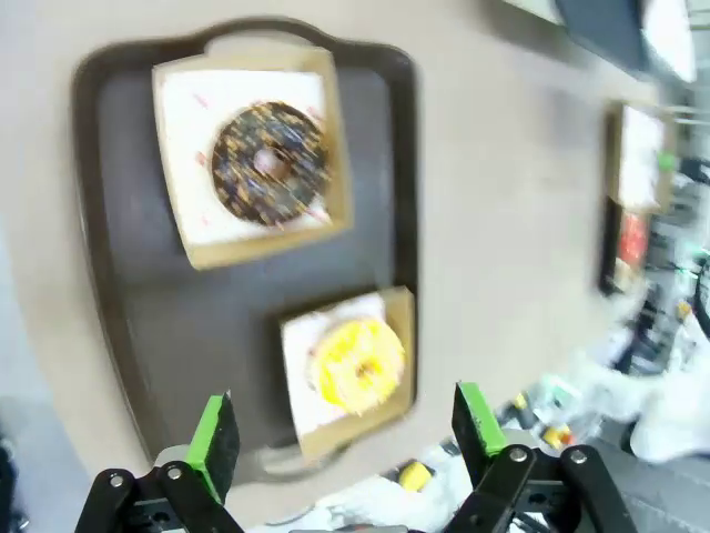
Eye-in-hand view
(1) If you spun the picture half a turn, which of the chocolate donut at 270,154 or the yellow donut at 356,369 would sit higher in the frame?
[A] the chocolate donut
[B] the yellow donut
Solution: B
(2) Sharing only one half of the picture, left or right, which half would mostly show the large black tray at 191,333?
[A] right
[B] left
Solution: B
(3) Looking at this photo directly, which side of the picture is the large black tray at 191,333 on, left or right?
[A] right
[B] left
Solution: B
